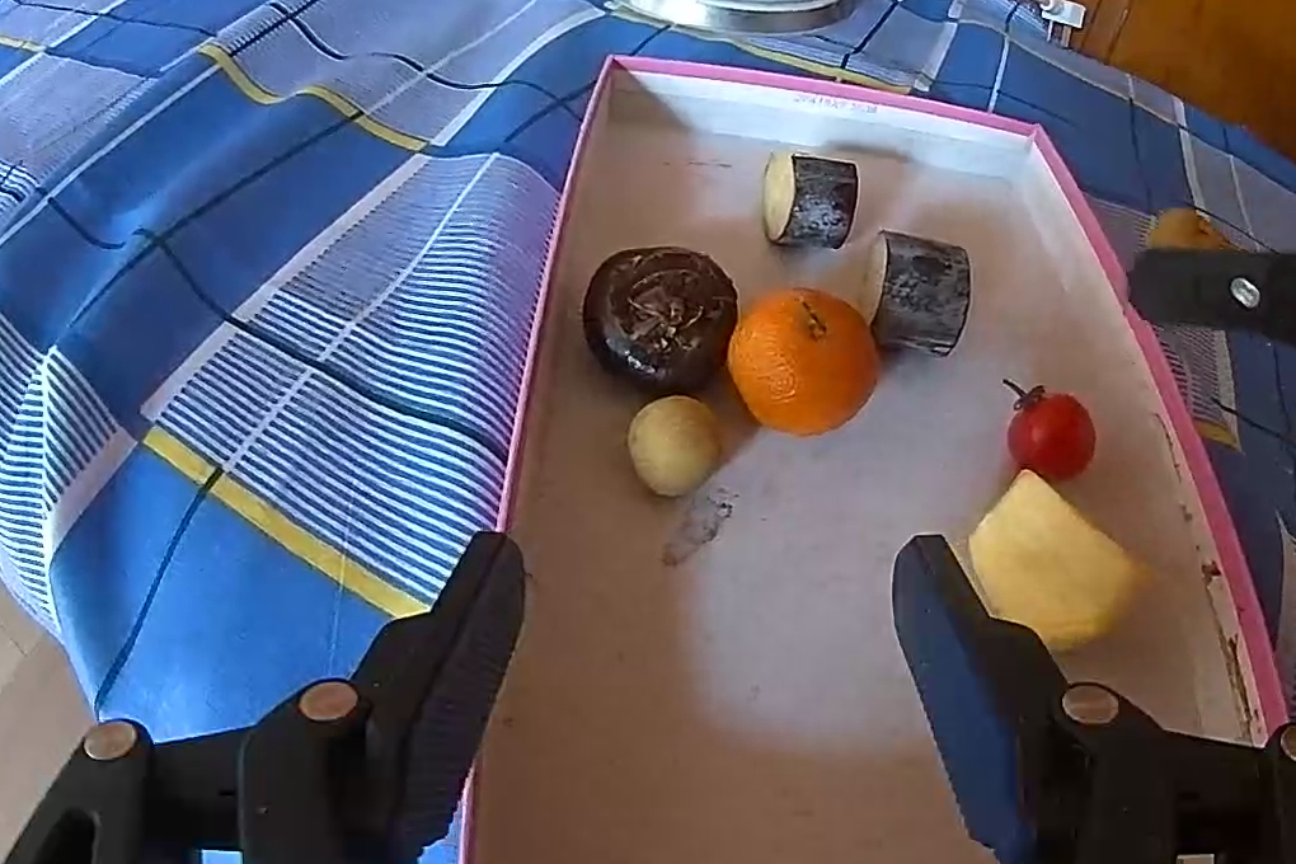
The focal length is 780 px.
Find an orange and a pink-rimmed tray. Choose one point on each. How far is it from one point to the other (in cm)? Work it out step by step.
Orange: pixel (799, 358), depth ≈ 19.3 cm
Pink-rimmed tray: pixel (714, 818), depth ≈ 14.2 cm
Gap across the image ≈ 9.8 cm
Depth gap = 19.3 − 14.2 = 5.1 cm
Distance = √(gap across the image² + depth gap²) = √(9.8² + 5.1²) = 11.0 cm
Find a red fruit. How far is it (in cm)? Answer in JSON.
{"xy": [1053, 440], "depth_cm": 20.2}
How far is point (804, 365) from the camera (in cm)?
19.3
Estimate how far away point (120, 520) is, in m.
0.165
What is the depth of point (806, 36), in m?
0.405
